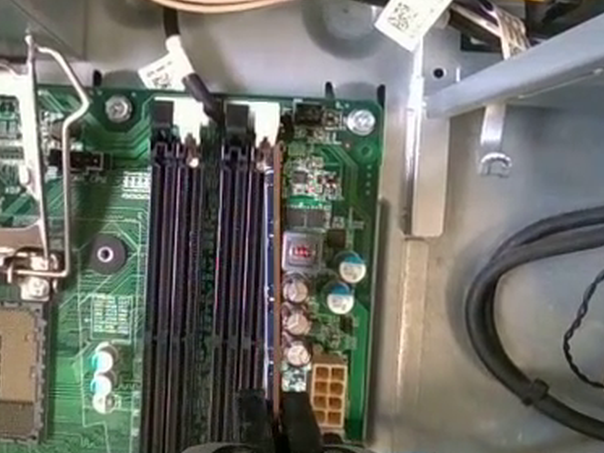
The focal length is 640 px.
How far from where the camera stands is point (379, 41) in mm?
203

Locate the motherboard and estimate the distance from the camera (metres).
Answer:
[101,188], 0.185 metres

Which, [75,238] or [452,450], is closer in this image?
[75,238]

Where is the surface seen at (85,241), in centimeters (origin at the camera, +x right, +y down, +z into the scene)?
(-6.5, 0.5, 18.5)

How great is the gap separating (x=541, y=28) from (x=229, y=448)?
0.441 feet

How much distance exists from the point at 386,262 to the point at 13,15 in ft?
0.42

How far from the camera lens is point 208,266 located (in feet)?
0.61

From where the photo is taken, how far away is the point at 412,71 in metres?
0.20

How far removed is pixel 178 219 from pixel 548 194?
119 millimetres

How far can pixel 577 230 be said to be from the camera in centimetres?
20.5

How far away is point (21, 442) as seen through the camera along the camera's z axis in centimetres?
18.5

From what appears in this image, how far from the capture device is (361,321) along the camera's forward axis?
0.643 ft

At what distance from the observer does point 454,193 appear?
0.694 feet

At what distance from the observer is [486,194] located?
21.3 cm

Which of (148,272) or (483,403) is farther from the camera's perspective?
(483,403)

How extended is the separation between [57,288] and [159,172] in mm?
47

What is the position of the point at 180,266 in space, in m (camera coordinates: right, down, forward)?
(-0.036, 0.012, 0.184)

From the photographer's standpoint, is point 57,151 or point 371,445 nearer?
point 57,151
